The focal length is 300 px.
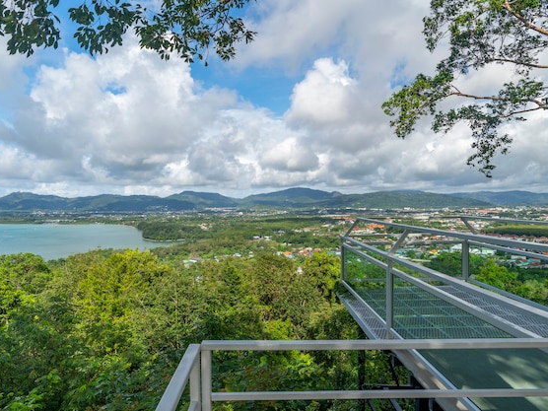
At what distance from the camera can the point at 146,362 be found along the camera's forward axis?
7334 millimetres

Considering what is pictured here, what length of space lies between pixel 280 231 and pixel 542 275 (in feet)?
178

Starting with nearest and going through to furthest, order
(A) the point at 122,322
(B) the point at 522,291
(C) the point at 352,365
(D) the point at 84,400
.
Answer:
(B) the point at 522,291, (D) the point at 84,400, (C) the point at 352,365, (A) the point at 122,322

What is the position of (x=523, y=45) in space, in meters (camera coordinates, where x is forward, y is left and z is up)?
(6.24, -5.06, 3.24)

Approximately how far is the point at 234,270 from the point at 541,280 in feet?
64.0

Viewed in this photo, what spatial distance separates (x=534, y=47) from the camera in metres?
6.18

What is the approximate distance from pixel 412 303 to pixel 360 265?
156cm

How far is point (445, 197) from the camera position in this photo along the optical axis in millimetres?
41737

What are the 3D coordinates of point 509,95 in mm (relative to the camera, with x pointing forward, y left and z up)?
(6341, -4846, 2277)

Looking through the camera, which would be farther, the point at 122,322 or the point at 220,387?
the point at 122,322

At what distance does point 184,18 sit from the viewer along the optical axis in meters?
3.08

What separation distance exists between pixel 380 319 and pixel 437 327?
98cm

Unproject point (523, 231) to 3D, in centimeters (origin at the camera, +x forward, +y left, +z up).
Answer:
(356, -289, -30)

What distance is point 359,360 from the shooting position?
377 cm

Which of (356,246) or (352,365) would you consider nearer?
(356,246)

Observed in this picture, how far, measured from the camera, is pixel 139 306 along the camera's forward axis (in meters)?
13.7

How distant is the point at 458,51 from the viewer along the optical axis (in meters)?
6.73

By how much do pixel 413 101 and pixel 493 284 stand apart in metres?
4.81

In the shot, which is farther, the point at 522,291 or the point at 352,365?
the point at 352,365

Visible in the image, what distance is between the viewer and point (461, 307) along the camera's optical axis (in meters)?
1.79

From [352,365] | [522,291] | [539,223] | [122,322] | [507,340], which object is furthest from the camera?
[122,322]

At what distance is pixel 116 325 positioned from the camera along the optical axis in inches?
425

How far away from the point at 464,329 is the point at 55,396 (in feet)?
18.3
